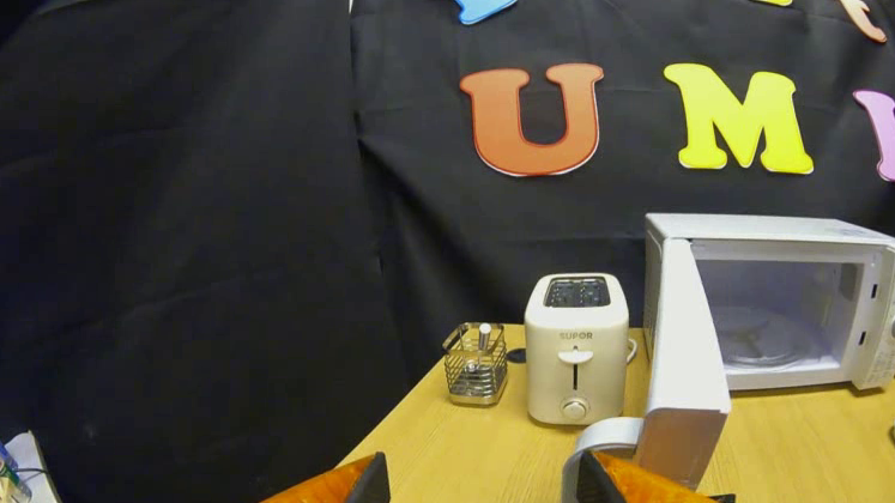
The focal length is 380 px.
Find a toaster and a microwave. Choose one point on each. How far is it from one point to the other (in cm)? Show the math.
Toaster: pixel (575, 311), depth: about 41.0 cm
Microwave: pixel (810, 278), depth: about 44.0 cm
Gap in the image plane: about 39.9 cm
Depth gap = 44.0 - 41.0 = 3.0 cm
Total distance = sqrt(gap in the image plane^2 + depth gap^2) = sqrt(39.9^2 + 3.0^2) = 40.0 cm
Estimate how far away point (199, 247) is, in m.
0.53
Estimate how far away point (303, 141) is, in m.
0.64
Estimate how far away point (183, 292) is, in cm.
51.4
